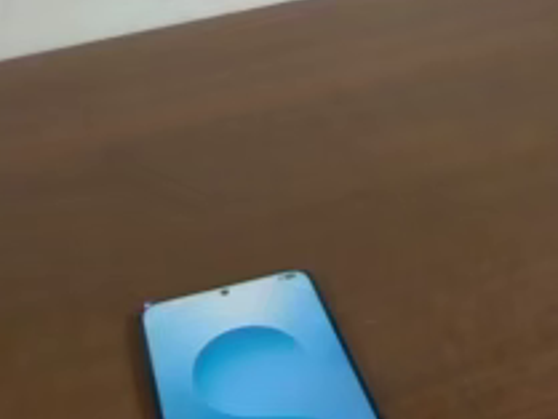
* **farther of the surface at (436, 121) and the surface at (401, 52):** The surface at (401, 52)
* **measured distance the surface at (436, 121) to the surface at (529, 286):** 141 mm
* **sensor-to-surface at (169, 236) distance:** 416 mm
